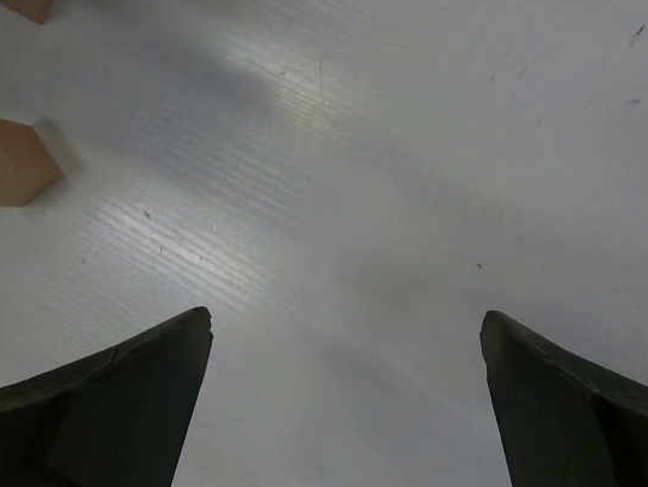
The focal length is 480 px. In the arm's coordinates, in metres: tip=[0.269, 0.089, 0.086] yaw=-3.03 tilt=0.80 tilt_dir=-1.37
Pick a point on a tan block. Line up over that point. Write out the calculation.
Tan block: pixel (9, 158)
Where the gripper would land: (367, 287)
Error right in the picture ≈ -0.155 m
Error up in the picture ≈ 0.059 m
Picture right, in the arm's axes = (cos(yaw), sin(yaw)) = (cos(-3.03), sin(-3.03)) = (-0.994, -0.111)
Picture up, in the arm's axes = (-sin(yaw), cos(yaw)) = (0.111, -0.994)
Move = error right · picture right + error up · picture up = -0.155 · (-0.994, -0.111) + 0.059 · (0.111, -0.994) = (0.161, -0.041) m
Goal = tip + move = (0.269, 0.089) + (0.161, -0.041) = (0.430, 0.048) m
Distance to move = √(0.161² + (-0.041)²) = 0.166 m
Lined up before moving (within 0.02 m)? 0.166 ≥ 0.02, so no
